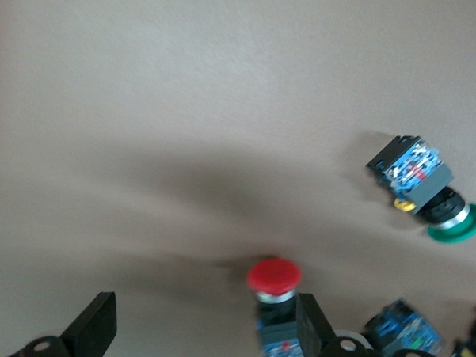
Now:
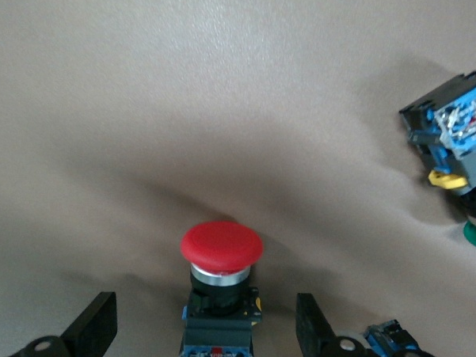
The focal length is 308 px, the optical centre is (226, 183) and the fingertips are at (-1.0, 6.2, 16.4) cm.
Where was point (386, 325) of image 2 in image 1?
[395, 303]
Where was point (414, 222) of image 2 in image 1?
[394, 231]
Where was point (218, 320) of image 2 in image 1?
[283, 324]
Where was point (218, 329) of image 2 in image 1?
[283, 330]
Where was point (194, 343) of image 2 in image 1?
[270, 342]
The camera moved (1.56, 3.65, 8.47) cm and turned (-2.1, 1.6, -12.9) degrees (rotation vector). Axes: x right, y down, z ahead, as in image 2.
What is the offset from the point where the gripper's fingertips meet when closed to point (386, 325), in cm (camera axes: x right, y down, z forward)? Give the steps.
In image 1: (395, 303)
Lens distortion: small
With the camera's turn undone = (395, 303) rotated by (2.1, -1.6, 12.9) degrees = (353, 321)
Shift in x = 353 - 386 = -33 px
Pixels from centre = 353 - 226 = 127 px
Depth = (focal length · move right - pixels from centre · move ahead) / shift = (308 · 1.56 - 127 · 8.47) / (-33) = (480.48 - 1075.69) / (-33) = -595.21 / (-33) = 18.0 cm
Right of the camera = (x - centre x) · depth / focal length = (386 - 226) · 18.0 / 308 = 9.4 cm
Down from the camera = (y - centre y) · depth / focal length = (325 - 183) · 18.0 / 308 = 8.3 cm
Offset = (right, down, depth) - fingertips = (9.4, 8.3, 18.0) - (-1.0, 6.2, 16.4) = (10.4, 2.1, 1.6) cm
Between the fingers? no
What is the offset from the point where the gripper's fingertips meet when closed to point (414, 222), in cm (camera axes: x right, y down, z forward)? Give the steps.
In image 1: (394, 231)
Lens distortion: small
With the camera's turn undone = (394, 231) rotated by (2.1, -1.6, 12.9) degrees = (369, 253)
Shift in x = 369 - 414 = -45 px
Pixels from centre = 369 - 226 = 143 px
Depth = (focal length · move right - pixels from centre · move ahead) / shift = (308 · 1.56 - 143 · 8.47) / (-45) = (480.48 - 1211.21) / (-45) = -730.73 / (-45) = 16.2 cm
Right of the camera = (x - centre x) · depth / focal length = (414 - 226) · 16.2 / 308 = 9.9 cm
Down from the camera = (y - centre y) · depth / focal length = (222 - 183) · 16.2 / 308 = 2.1 cm
Offset = (right, down, depth) - fingertips = (9.9, 2.1, 16.2) - (-1.0, 6.2, 16.4) = (10.9, -4.1, -0.2) cm
Between the fingers? no
